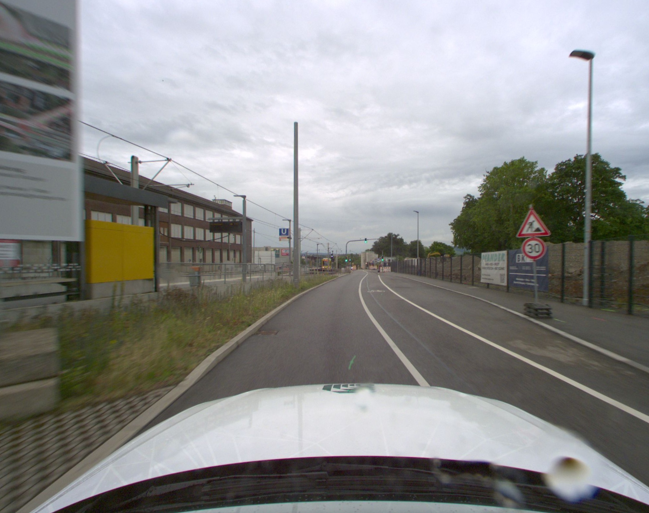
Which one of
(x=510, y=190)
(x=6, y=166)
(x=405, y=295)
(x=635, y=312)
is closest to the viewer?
(x=6, y=166)

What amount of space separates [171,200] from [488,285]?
1622cm

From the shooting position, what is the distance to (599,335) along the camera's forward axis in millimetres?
5569

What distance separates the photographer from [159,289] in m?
10.4

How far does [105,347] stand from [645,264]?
33596 mm

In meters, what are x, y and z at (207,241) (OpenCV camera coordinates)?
(-26.57, -3.31, 74.37)

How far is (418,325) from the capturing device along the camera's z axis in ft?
24.6

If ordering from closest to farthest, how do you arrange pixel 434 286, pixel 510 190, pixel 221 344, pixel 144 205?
1. pixel 221 344
2. pixel 144 205
3. pixel 434 286
4. pixel 510 190

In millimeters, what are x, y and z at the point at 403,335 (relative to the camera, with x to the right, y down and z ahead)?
(1687, 1646, 6554)

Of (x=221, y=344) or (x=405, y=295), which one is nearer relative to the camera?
(x=221, y=344)

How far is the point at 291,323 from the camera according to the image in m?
8.43

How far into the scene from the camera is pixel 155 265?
10373mm

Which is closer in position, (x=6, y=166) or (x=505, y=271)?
(x=6, y=166)

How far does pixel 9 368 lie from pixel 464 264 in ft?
73.8

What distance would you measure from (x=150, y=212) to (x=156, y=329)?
511 cm

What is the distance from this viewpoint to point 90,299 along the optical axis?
8213mm

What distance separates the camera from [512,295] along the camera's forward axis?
42.6 feet

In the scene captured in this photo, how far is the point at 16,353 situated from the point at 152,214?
7.57 m

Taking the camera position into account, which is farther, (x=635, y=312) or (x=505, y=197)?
(x=505, y=197)

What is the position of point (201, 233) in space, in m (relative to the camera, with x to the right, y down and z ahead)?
(-27.05, -4.93, 72.47)

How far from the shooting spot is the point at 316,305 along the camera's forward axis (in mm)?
11922

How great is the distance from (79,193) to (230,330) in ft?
12.9

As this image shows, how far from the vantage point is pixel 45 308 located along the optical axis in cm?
698
